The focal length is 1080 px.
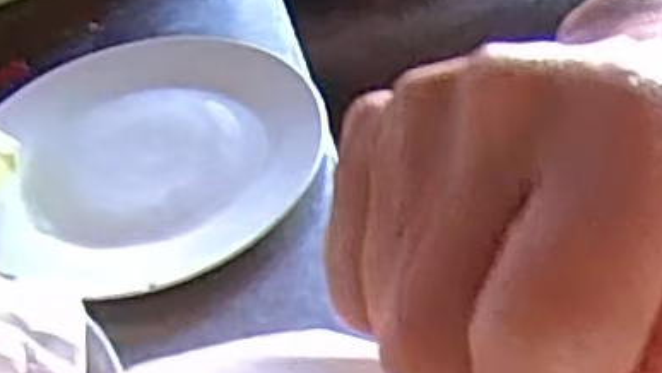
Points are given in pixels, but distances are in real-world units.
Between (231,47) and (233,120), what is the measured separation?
7.6cm

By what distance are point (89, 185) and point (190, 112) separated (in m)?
0.093

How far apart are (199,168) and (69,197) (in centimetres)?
8.5

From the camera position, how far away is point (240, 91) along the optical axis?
2.536ft

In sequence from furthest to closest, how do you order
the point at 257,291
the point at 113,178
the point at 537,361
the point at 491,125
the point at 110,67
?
the point at 110,67, the point at 113,178, the point at 257,291, the point at 491,125, the point at 537,361

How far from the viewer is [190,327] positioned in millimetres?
614

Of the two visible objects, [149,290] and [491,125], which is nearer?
[491,125]

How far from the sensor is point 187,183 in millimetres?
697

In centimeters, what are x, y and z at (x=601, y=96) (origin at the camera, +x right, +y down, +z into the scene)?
(4.1, -1.3, 16.1)

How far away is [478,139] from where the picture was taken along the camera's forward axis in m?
0.173

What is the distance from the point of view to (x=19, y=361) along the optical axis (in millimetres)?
444

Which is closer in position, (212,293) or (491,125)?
(491,125)

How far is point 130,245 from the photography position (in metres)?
0.665

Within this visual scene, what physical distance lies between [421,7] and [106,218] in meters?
1.778

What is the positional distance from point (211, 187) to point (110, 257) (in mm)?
77

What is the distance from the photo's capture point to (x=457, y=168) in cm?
17.6

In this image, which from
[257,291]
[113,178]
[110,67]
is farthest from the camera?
[110,67]

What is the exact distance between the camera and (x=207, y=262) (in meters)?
0.635

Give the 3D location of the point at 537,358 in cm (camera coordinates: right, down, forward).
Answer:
(2.9, 2.4, 14.9)

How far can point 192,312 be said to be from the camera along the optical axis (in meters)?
0.620

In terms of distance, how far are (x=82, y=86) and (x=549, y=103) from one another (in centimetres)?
66.0

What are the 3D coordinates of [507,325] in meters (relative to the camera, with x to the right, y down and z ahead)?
(0.025, 0.020, 0.151)

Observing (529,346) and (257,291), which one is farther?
(257,291)
